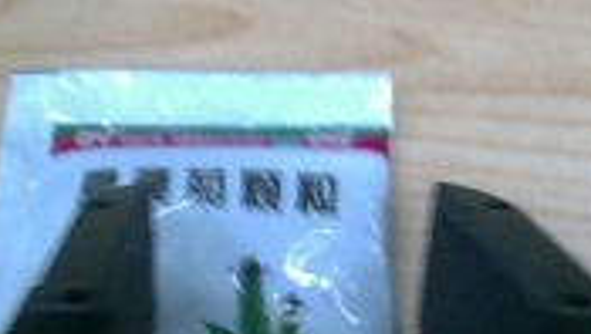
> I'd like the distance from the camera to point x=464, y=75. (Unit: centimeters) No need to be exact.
about 15 cm
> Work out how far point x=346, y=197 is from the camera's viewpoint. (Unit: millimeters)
about 121 mm
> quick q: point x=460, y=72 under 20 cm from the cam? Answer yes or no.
yes
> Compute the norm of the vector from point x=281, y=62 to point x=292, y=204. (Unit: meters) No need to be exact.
about 0.04 m
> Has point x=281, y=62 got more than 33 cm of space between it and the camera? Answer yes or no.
no
